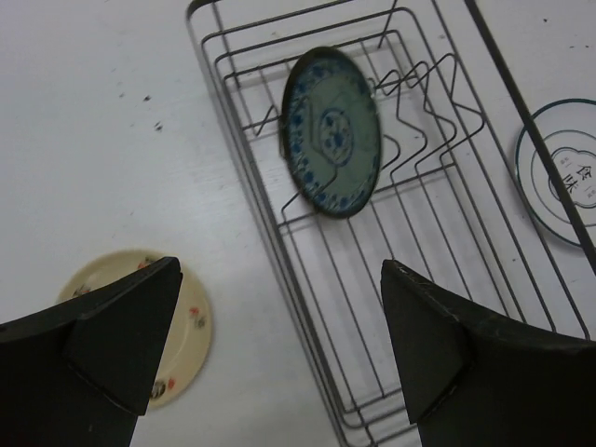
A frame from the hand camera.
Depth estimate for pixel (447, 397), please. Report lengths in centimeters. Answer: 8.6 centimeters.
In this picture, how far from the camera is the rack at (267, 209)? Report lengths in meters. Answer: 0.392 meters.
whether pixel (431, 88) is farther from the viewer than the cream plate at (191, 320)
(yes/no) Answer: Yes.
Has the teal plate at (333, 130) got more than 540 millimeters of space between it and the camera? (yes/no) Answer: No.
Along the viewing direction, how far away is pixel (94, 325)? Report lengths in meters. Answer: 0.087 meters.
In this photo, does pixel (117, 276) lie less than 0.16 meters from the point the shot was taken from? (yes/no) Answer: No.
